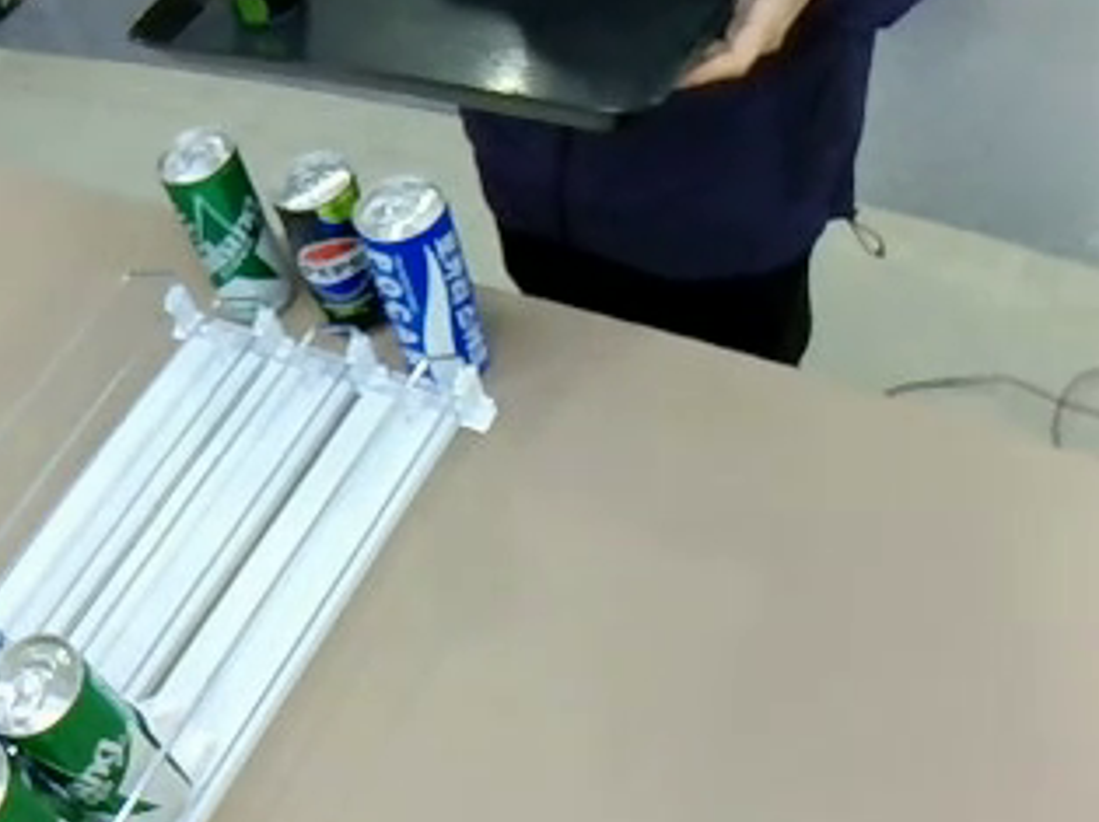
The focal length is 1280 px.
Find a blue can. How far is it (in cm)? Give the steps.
Position in the image: (407, 225)
Opposite edges: (383, 293), (462, 265)
Apparent span = √((462 − 383)² + (293 − 265)²) = 84 px
Physical span ≈ 4.7 cm
Depth = focal length × physical span / apparent span = 1280 × 4.7 / 84 = 71.6 cm
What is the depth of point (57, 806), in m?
0.61
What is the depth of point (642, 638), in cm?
64.7
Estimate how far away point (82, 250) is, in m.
0.99
